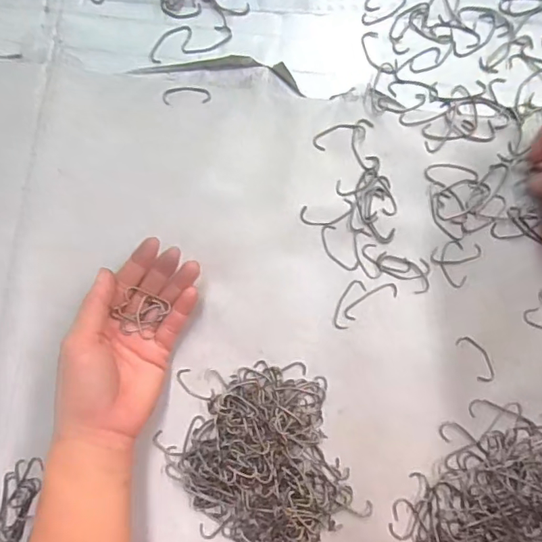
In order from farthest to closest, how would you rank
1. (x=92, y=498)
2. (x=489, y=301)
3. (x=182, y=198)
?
(x=182, y=198), (x=489, y=301), (x=92, y=498)

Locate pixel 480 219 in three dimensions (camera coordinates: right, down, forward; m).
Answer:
(0.149, -0.037, 0.346)

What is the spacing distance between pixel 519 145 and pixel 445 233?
0.081m

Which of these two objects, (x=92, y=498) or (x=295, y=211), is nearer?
(x=92, y=498)

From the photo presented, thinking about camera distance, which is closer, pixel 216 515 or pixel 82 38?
pixel 216 515

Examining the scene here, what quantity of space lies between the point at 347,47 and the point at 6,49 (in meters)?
0.283

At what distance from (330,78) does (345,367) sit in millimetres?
216

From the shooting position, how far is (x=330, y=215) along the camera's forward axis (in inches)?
14.12

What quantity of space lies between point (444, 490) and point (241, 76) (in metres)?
0.335

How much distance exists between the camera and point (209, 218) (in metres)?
0.374

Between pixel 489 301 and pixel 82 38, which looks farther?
pixel 82 38

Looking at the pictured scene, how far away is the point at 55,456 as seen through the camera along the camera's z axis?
0.296 m

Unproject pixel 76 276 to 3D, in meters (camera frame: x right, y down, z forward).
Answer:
(-0.151, 0.004, 0.377)

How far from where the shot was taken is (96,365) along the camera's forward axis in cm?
31.4

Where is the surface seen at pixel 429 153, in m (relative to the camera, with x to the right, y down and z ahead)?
(0.115, -0.086, 0.354)

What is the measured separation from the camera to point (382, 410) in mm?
347

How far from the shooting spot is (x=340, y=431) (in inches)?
13.70

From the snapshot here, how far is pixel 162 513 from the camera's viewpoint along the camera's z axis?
0.355 m

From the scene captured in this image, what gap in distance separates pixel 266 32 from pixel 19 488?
399 millimetres

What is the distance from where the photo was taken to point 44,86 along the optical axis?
1.306ft

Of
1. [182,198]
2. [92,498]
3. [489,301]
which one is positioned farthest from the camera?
[182,198]

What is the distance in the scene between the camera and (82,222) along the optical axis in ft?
1.250

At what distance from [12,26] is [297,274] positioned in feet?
1.048
